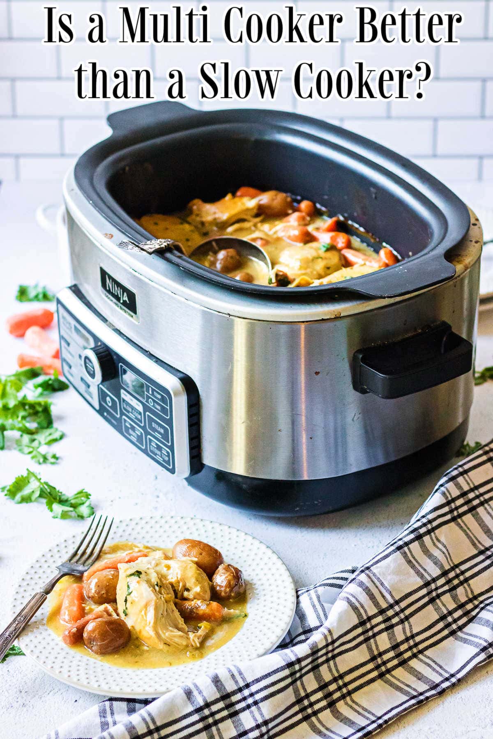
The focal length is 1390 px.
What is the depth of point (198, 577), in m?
1.089
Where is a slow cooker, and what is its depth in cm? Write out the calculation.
Location: (270, 344)
Edge pixels: (66, 184), (463, 439)
Span in pixels = sqrt((463 - 66)**2 + (439 - 184)**2) = 472 px
Real span ~ 39.8 cm
Depth = focal length * real span / span in pixels = 1390 * 39.8 / 472 = 117.2 cm
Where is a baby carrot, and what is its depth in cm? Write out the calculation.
Location: (112, 563)
Edge pixels: (82, 576), (147, 551)
Span in pixels = sqrt((147 - 82)**2 + (576 - 551)**2) = 70 px
Real span ~ 5.6 cm
Depth = focal length * real span / span in pixels = 1390 * 5.6 / 70 = 111.2 cm
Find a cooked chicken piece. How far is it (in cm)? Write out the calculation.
Location: (159, 599)
Edge pixels: (146, 556), (173, 645)
Span in pixels = sqrt((173 - 146)**2 + (645 - 556)**2) = 93 px
Real span ~ 7.1 cm
Depth = focal length * real span / span in pixels = 1390 * 7.1 / 93 = 106.1 cm
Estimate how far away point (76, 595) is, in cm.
108.4
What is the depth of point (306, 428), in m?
1.134
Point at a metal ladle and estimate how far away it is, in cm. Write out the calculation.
Location: (231, 244)
Edge pixels: (195, 247), (266, 254)
Span in pixels = sqrt((266 - 195)**2 + (254 - 247)**2) = 71 px
Real span ~ 7.0 cm
Depth = focal length * real span / span in pixels = 1390 * 7.0 / 71 = 137.0 cm
